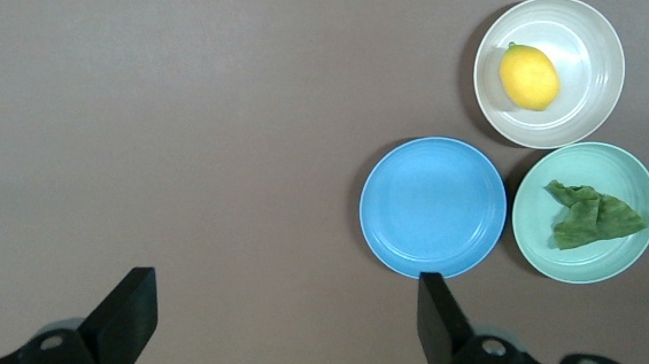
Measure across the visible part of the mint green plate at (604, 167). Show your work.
True size ≈ 19.6 cm
Edges: (585, 142), (585, 283)
Apparent size = 283 - 142 = 141 px
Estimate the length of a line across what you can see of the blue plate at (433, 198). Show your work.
True size ≈ 19.6 cm
Edges: (360, 207), (505, 207)
Apparent size = 505 - 360 = 145 px
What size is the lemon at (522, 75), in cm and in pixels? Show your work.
True size ≈ 7.4 cm
Edges: (500, 68), (560, 88)
Apparent size = sqrt((560 - 500)^2 + (88 - 68)^2) = 63 px
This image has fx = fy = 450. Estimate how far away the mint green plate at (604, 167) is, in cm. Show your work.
Distance = focal length * true size / apparent size = 450 * 19.6 / 141 = 62.6 cm
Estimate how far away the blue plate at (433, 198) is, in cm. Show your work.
Distance = focal length * true size / apparent size = 450 * 19.6 / 145 = 60.8 cm
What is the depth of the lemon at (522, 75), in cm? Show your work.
Distance = focal length * true size / apparent size = 450 * 7.4 / 63 = 52.9 cm
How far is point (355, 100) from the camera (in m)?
0.604
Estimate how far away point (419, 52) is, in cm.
59.7
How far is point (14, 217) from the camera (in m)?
0.623
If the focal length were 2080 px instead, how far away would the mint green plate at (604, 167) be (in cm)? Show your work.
Distance = focal length * true size / apparent size = 2080 * 19.6 / 141 = 289.1 cm
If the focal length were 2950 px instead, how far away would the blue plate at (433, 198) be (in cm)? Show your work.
Distance = focal length * true size / apparent size = 2950 * 19.6 / 145 = 398.8 cm
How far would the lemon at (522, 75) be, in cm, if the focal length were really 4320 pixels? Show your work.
Distance = focal length * true size / apparent size = 4320 * 7.4 / 63 = 507.4 cm
